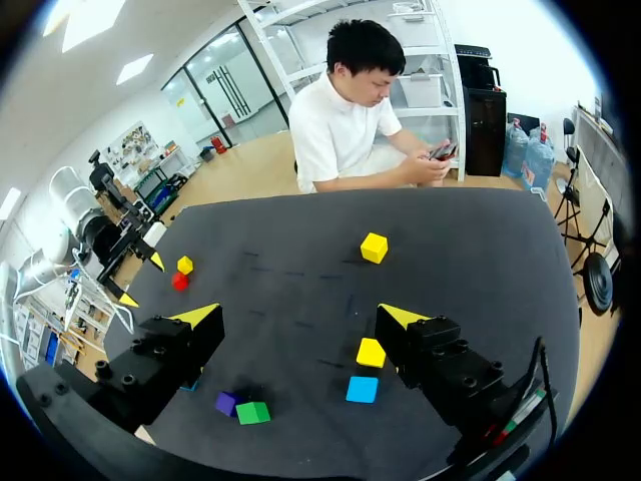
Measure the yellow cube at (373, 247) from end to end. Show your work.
Actual span ~ 3.9 cm
Edges: (369, 260), (379, 235)
Span in pixels = sqrt((379 - 369)**2 + (260 - 235)**2) = 27 px
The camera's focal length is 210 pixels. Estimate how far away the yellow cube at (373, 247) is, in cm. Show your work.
Depth = focal length * actual span / span in pixels = 210 * 3.9 / 27 = 30.3 cm
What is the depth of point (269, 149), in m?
3.12
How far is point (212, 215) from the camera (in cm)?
62.4
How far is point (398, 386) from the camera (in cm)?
17.9
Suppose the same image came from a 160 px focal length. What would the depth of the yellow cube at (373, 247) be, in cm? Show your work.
Depth = focal length * actual span / span in pixels = 160 * 3.9 / 27 = 23.1 cm
